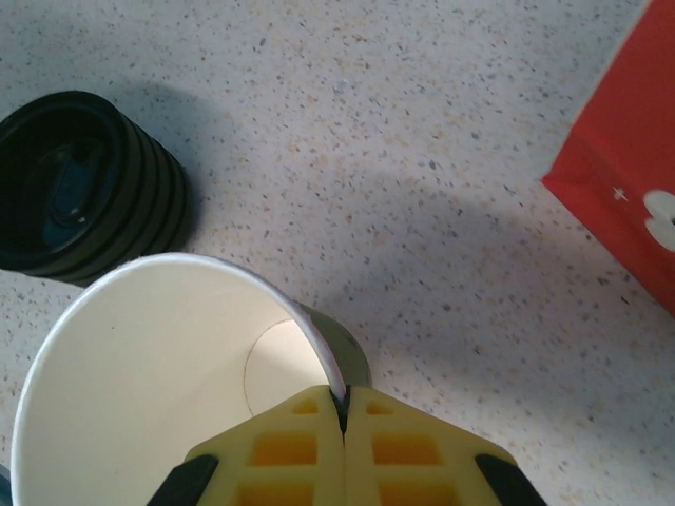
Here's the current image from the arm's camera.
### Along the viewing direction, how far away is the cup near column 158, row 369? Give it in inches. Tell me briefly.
About 5.4 inches from the camera.

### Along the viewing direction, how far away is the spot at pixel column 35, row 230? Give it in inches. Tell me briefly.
About 7.8 inches from the camera.

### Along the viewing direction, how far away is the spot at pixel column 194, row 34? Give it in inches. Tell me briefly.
About 10.7 inches from the camera.

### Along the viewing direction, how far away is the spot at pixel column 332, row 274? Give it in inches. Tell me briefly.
About 8.5 inches from the camera.

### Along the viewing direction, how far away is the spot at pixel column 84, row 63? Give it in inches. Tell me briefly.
About 11.4 inches from the camera.

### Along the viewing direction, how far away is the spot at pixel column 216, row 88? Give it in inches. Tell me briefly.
About 10.2 inches from the camera.

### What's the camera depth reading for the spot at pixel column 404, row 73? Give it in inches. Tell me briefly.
Somewhere near 9.1 inches.

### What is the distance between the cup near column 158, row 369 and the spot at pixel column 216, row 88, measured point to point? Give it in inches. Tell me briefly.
Straight line: 7.5 inches.

